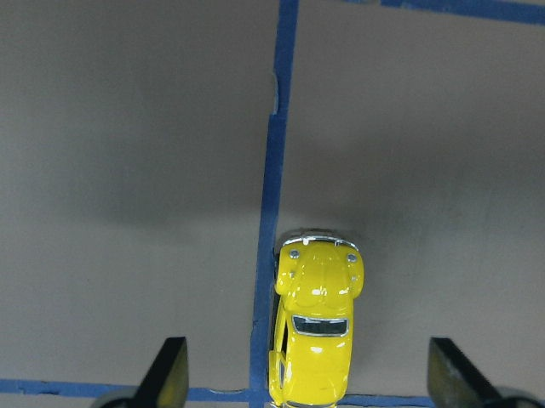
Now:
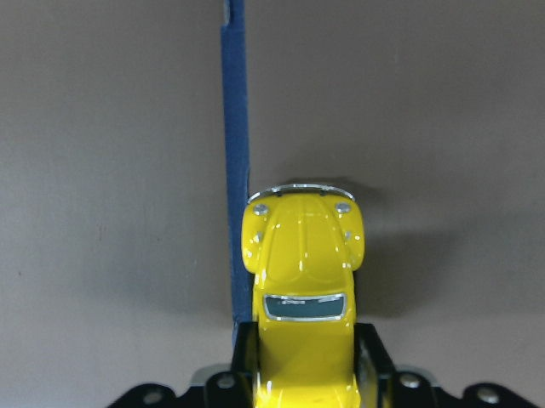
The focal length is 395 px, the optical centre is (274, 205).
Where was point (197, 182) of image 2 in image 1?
[238, 224]
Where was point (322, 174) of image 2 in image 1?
[330, 227]
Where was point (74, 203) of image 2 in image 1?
[139, 231]
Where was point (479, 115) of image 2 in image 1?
[444, 197]
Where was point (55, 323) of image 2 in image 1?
[113, 318]
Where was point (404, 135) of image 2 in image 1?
[391, 206]
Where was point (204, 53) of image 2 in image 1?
[255, 132]
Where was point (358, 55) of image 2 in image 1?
[367, 147]
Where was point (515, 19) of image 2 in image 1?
[478, 134]
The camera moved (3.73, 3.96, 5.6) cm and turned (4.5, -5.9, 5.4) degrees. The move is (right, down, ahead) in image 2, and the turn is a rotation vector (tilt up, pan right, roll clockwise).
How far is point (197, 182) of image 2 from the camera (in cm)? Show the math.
Same point in image 1: (238, 224)
Lens distortion: small
Without the rotation = (238, 224) rotated by (-4.5, 5.9, -5.4) degrees = (282, 257)
Shift in x = 282 - 197 = 85 px
Pixels from centre = 282 - 274 = 8 px
Depth = (focal length * move right - pixels from centre * move ahead) / shift = (395 * 3.73 - 8 * 5.6) / 85 = (1473.35 - 44.8) / 85 = 1428.55 / 85 = 16.8 cm
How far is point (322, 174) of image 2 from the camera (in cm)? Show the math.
Same point in image 1: (330, 227)
Lens distortion: small
Without the rotation = (330, 227) rotated by (-4.5, 5.9, -5.4) degrees = (376, 252)
Shift in y = 252 - 174 = 78 px
Pixels from centre = 252 - 205 = 47 px
Depth = (focal length * move down - pixels from centre * move ahead) / shift = (395 * 3.96 - 47 * 5.6) / 78 = (1564.2 - 263.2) / 78 = 1301 / 78 = 16.7 cm
